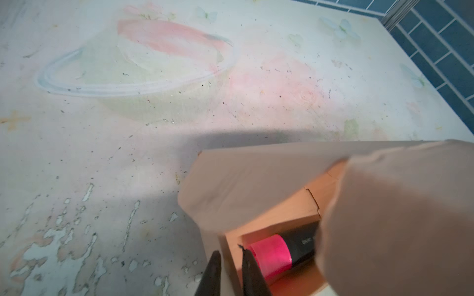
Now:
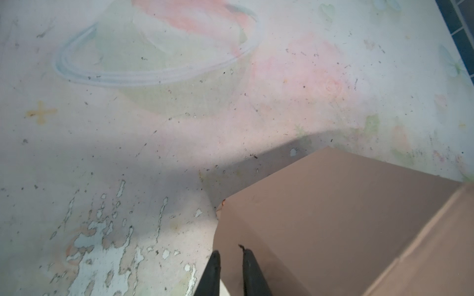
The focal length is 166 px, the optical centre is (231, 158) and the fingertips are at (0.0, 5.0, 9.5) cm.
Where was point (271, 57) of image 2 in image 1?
[247, 73]
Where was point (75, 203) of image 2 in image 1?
[33, 209]
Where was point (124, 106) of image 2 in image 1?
[101, 113]
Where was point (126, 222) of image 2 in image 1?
[89, 229]
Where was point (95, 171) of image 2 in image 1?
[61, 175]
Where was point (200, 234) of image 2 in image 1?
[175, 240]
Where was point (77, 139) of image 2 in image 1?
[47, 144]
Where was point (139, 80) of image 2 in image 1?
[119, 92]
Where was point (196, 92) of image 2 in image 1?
[175, 101]
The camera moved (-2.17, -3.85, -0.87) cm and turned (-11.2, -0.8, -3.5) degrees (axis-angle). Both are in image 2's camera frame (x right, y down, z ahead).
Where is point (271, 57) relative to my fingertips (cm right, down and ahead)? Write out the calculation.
Match in image 1: (247, 73)
Lens distortion: small
Corrected for the turn = (247, 73) rotated by (11.2, 0.8, 3.5) degrees = (259, 28)
Parallax in y = 28 - 57 = -29 px
Pixels from centre = 28 - 158 = -130 px
Depth = (focal length * move down - pixels from centre * move ahead) / parallax = (166 * (-3.85) - (-130) * (-0.87)) / (-29) = (-639.1 - 113.1) / (-29) = -752.2 / (-29) = 25.9 cm
Right of the camera ~ 6.2 cm
Down from the camera ~ -14.7 cm
Offset = (right, down, depth) - fingertips = (6.2, -14.7, 25.9) - (0.0, 5.0, 9.5) = (6.2, -19.7, 16.4) cm
Is that point where the fingertips would close? no
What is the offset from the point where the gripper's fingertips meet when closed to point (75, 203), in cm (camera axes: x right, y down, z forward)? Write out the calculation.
Match in image 1: (33, 209)
Lens distortion: small
Corrected for the turn = (33, 209) rotated by (11.2, 0.8, 3.5) degrees = (43, 163)
Parallax in y = 163 - 203 = -40 px
Pixels from centre = 163 - 158 = 5 px
Depth = (focal length * move down - pixels from centre * move ahead) / parallax = (166 * (-3.85) - 5 * (-0.87)) / (-40) = (-639.1 - (-4.35)) / (-40) = -634.75 / (-40) = 15.9 cm
Right of the camera ~ -15.0 cm
Down from the camera ~ 4.0 cm
Offset = (right, down, depth) - fingertips = (-15.0, 4.0, 15.9) - (0.0, 5.0, 9.5) = (-15.0, -1.0, 6.4) cm
Is that point where the fingertips would close? no
